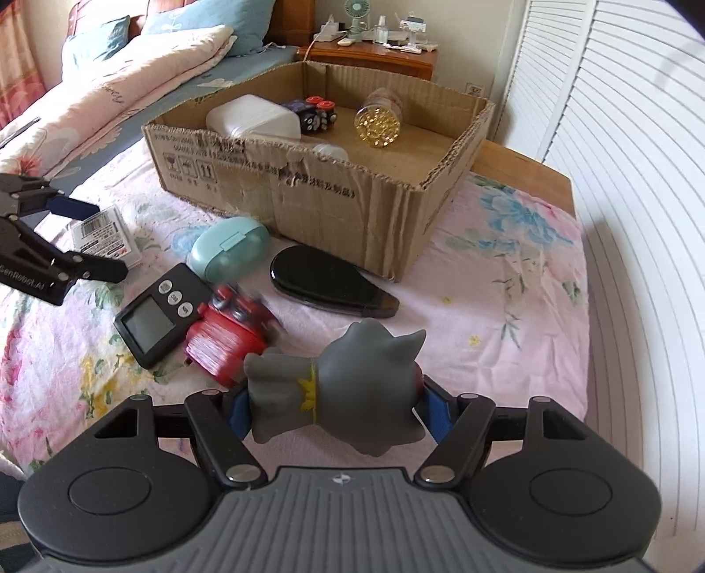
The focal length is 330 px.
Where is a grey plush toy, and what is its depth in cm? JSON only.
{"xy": [361, 390], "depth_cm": 11.1}
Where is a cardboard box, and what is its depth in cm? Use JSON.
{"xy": [370, 210], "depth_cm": 17.3}
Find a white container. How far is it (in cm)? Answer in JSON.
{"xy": [248, 114], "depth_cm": 25.4}
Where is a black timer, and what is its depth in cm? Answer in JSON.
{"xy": [153, 325], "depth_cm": 18.6}
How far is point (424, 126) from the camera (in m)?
0.34
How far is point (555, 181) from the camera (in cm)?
32.4
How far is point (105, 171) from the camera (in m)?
0.32
